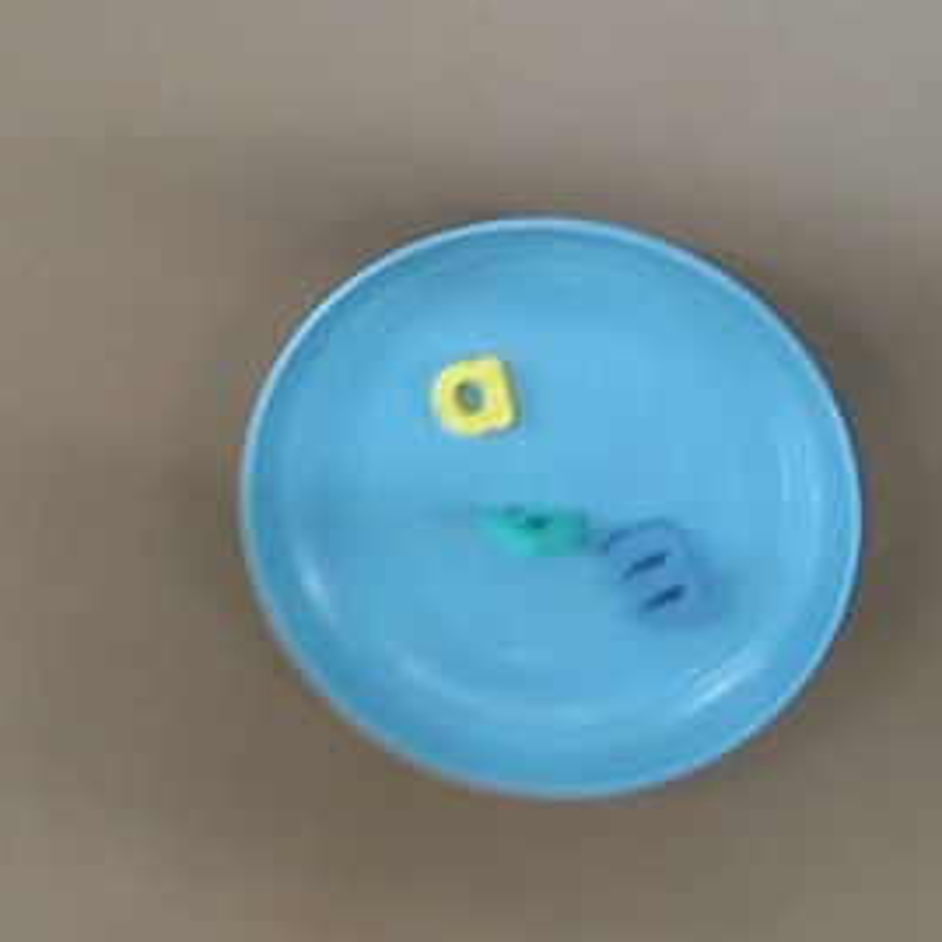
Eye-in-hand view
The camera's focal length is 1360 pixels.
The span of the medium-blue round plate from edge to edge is twenty centimetres.
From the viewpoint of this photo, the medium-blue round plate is forty-seven centimetres away.
